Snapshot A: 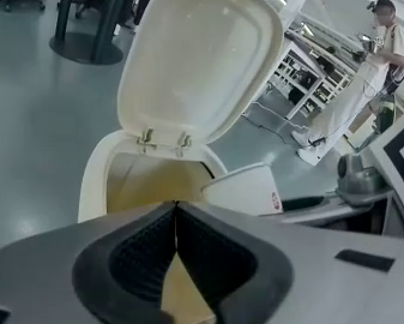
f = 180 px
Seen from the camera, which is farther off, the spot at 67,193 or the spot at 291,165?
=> the spot at 291,165
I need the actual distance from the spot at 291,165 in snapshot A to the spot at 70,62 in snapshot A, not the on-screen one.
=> 1776 millimetres
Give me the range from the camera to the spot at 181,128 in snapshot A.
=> 274 millimetres
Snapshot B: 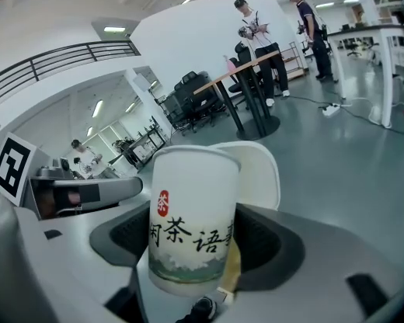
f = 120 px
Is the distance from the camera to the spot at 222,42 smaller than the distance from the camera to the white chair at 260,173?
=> no
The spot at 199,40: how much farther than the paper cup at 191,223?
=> 1907 millimetres
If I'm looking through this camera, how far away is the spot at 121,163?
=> 4201 millimetres
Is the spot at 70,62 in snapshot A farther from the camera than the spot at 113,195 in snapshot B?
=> yes
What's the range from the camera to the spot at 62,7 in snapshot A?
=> 673 millimetres
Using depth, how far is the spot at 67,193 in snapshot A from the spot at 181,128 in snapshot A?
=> 480 millimetres
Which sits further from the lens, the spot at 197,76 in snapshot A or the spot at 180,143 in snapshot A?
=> the spot at 180,143 in snapshot A
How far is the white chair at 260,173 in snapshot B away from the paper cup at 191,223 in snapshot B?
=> 225 millimetres
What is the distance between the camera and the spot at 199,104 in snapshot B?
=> 2349 millimetres
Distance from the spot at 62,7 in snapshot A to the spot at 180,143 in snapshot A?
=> 1315 millimetres
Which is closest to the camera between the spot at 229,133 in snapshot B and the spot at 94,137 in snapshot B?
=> the spot at 229,133 in snapshot B
